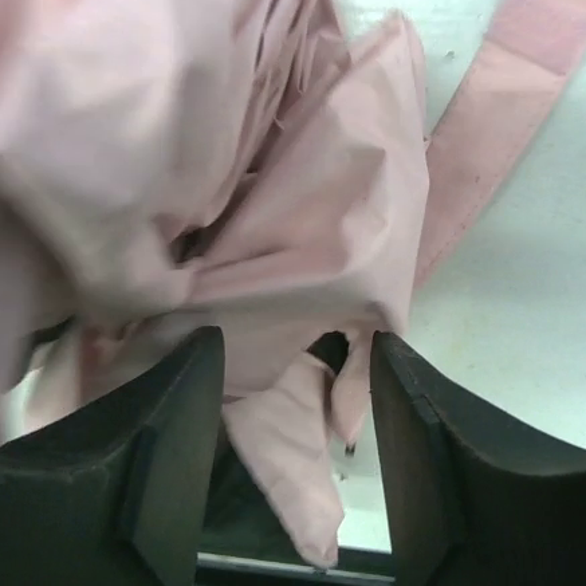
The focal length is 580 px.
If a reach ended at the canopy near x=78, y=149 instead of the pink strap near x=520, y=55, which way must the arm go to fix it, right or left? right
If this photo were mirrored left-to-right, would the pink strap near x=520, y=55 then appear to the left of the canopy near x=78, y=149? yes
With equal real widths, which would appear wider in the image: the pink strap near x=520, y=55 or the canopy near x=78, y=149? the canopy
